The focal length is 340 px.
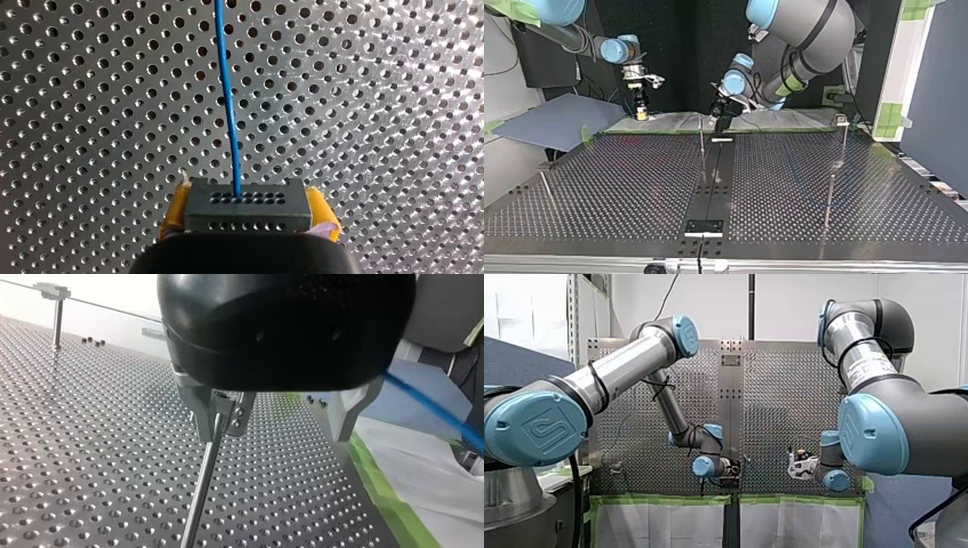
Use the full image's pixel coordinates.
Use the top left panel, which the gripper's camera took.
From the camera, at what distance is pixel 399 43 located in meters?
0.29

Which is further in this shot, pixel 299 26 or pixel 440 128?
pixel 440 128

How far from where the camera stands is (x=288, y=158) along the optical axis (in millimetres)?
330

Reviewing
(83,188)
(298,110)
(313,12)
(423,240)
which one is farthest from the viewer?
(423,240)

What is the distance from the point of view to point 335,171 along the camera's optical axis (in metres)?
0.33

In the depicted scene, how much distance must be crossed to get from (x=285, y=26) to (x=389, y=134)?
140 millimetres

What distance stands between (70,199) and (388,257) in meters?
0.33

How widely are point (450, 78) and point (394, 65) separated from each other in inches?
2.22

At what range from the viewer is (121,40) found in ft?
0.93

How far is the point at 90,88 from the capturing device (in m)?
0.29

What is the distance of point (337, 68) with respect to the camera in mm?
305

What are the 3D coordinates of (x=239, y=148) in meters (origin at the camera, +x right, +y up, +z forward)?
(-0.003, -0.001, 0.323)

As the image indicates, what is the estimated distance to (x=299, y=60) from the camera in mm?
295

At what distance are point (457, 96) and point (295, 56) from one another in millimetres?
155

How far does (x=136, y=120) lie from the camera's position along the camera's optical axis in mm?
306

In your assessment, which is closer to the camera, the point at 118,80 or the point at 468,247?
the point at 118,80

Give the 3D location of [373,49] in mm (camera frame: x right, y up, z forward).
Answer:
(111, 83, 295)
